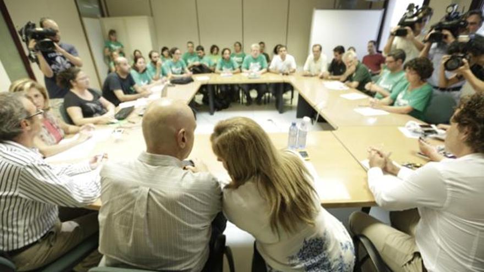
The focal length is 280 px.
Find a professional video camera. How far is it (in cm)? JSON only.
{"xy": [38, 38], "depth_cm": 257.4}
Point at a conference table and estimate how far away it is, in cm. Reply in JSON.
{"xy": [322, 145], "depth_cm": 191.5}
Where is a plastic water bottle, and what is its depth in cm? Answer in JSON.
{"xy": [303, 132], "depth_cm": 183.6}
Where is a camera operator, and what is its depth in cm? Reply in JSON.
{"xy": [441, 48], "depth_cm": 283.7}
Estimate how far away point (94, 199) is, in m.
1.43
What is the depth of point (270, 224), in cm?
109.4
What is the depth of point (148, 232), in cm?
108.4
